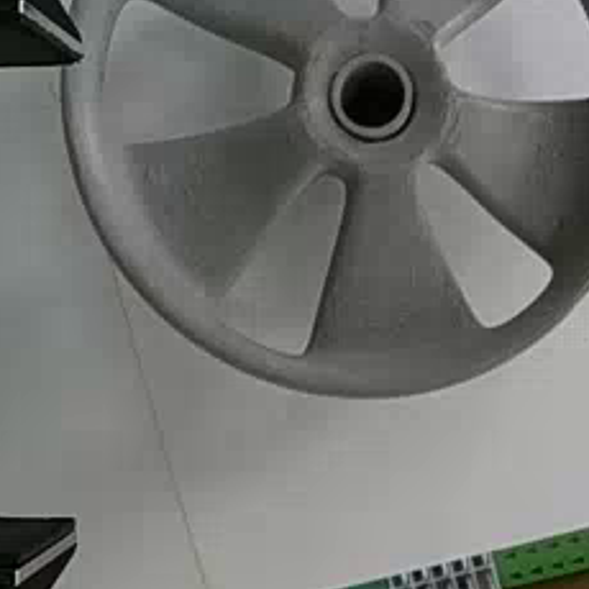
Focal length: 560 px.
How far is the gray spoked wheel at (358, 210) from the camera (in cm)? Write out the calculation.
Actual span ~ 17.6 cm
Edge pixels: (358, 21), (358, 395)
Apparent span = 395 - 21 = 374 px
Distance from the camera = focal length * actual span / apparent span = 560 * 17.6 / 374 = 26.4 cm
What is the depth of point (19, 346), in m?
0.39
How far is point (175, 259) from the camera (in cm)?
27.4
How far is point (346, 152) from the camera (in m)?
0.26
